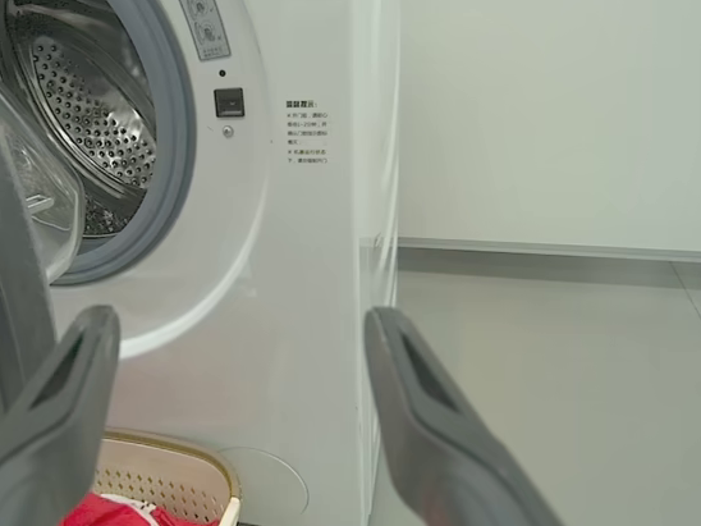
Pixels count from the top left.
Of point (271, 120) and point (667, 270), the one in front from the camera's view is point (271, 120).
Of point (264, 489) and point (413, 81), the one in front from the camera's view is point (264, 489).
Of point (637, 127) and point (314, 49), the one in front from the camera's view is point (314, 49).
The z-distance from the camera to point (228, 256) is 52.9 centimeters.
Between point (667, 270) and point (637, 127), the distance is 31.8 centimeters.
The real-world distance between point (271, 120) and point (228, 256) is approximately 12.6 centimeters.
